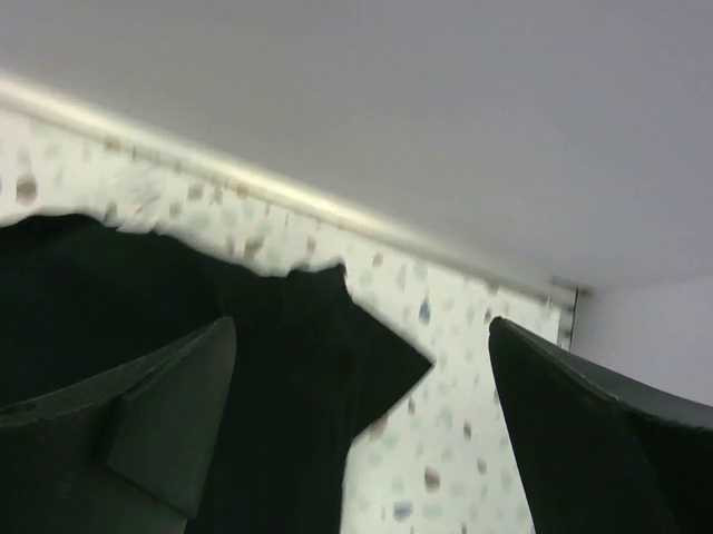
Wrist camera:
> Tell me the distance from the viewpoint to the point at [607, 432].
That's 7.7 cm.
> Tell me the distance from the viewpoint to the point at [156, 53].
That's 27.8 cm.
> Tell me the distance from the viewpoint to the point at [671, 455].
That's 6.1 cm.
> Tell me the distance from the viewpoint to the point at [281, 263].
That's 40.0 cm.
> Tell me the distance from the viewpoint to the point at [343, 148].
That's 33.5 cm.
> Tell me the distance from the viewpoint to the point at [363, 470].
That's 39.3 cm.
